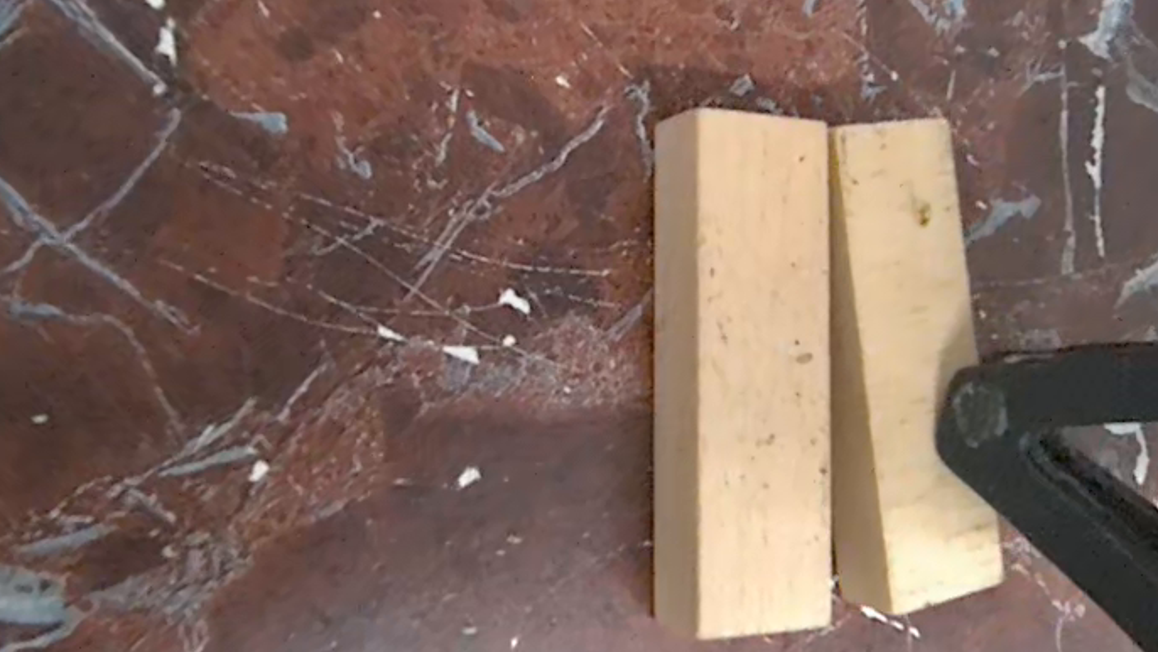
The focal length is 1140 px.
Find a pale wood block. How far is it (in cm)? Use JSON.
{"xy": [746, 171], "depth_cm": 17.7}
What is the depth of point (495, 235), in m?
0.174
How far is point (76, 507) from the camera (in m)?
0.148
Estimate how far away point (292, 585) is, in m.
0.159
